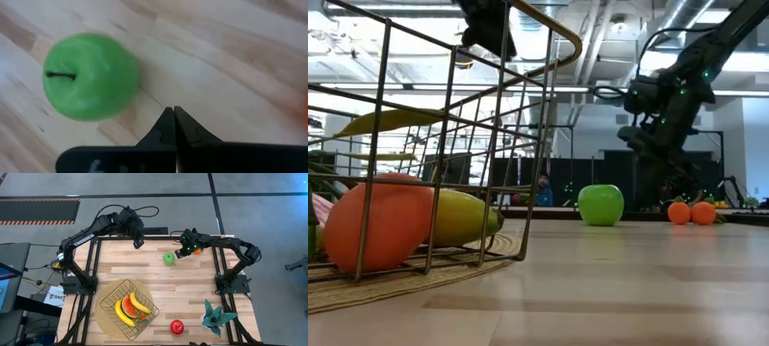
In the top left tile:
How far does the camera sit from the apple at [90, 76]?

about 11.3 cm

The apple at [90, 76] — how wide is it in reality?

about 7.9 cm

